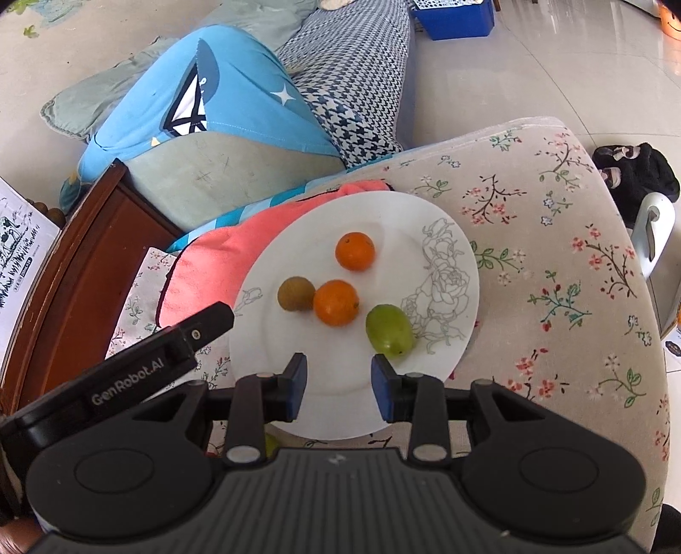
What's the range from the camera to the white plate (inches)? 7.3 inches.
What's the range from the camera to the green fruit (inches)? 7.3 inches.
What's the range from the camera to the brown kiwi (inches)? 9.7 inches.
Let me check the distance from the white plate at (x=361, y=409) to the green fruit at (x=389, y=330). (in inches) 2.1 inches.
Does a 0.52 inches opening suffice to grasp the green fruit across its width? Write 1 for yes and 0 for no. 0
